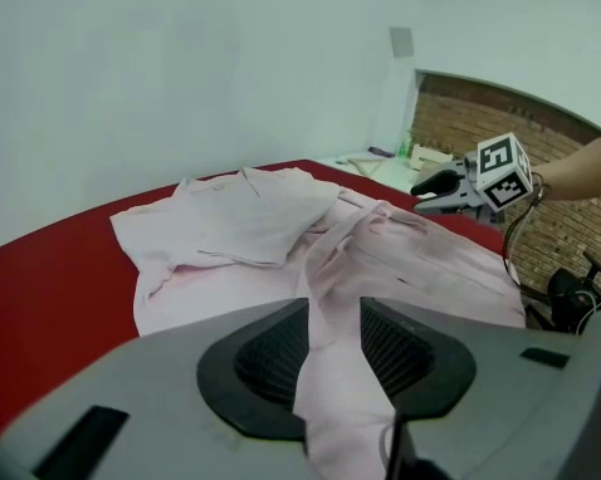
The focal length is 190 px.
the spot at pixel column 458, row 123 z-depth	887 millimeters
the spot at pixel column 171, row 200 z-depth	376 millimeters
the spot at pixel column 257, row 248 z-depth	284 millimeters
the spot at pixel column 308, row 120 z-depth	684 millimeters
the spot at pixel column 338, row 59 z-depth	598 millimeters
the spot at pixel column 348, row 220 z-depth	321 millimeters
